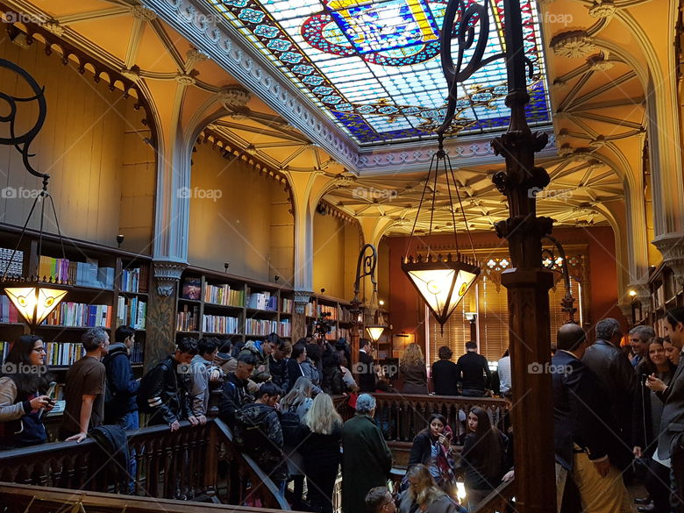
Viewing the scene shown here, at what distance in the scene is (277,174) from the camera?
482 inches

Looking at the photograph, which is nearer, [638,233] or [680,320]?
[680,320]

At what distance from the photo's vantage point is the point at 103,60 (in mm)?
7609

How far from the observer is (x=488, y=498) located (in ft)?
10.5

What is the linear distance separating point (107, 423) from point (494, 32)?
6.35m

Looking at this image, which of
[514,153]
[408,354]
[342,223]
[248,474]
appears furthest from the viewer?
[342,223]

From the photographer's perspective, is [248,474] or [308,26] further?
[308,26]

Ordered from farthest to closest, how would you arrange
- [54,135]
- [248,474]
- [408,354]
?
[408,354] > [54,135] > [248,474]

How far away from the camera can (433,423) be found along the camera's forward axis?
6.04 metres

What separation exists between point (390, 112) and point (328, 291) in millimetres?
5843

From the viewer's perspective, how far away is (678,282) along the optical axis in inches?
226

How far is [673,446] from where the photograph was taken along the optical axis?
3485 mm

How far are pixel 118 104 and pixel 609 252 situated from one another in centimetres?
1329

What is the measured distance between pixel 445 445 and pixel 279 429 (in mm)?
2065

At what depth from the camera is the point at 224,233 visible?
1112cm

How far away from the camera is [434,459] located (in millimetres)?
5755

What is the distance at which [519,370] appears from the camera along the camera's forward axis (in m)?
2.27

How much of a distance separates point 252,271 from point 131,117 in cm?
408

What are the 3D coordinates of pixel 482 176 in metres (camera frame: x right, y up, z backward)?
(3.03, 1.72, -13.14)

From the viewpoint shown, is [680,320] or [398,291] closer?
[680,320]

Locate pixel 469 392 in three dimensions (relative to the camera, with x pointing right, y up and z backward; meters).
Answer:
(2.00, -2.13, -9.64)

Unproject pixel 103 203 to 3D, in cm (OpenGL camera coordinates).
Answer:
(-321, 71, -839)

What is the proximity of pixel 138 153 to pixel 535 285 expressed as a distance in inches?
297
